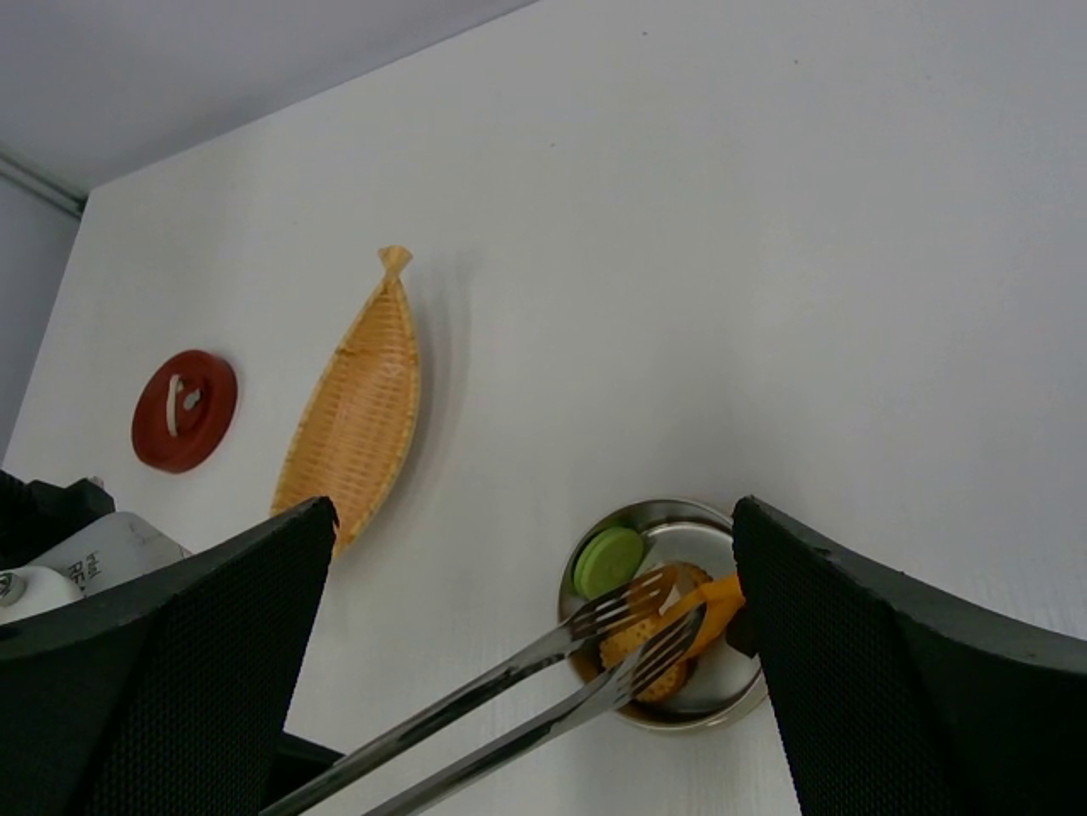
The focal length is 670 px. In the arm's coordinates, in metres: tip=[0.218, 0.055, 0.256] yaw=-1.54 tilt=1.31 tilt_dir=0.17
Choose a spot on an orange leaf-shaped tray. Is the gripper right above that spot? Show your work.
Orange leaf-shaped tray: at (352, 437)
Spot straight below the gripper: (712, 604)
Error right in the picture: about -0.269 m
Error up in the picture: about 0.142 m
Picture right, in the arm's axes = (cos(yaw), sin(yaw)) = (cos(-1.54), sin(-1.54)) = (0.031, -1.000)
Picture up, in the arm's axes = (-sin(yaw), cos(yaw)) = (1.000, 0.031)
Move = error right * picture right + error up * picture up = -0.269 * (0.031, -1.000) + 0.142 * (1.000, 0.031) = (0.134, 0.273) m
Target = tip + move = (0.218, 0.055) + (0.134, 0.273) = (0.352, 0.328) m
Distance to move = sqrt(0.134^2 + 0.273^2) = 0.304 m
Lined up (within 0.02 m)? 0.304 >= 0.02, so no
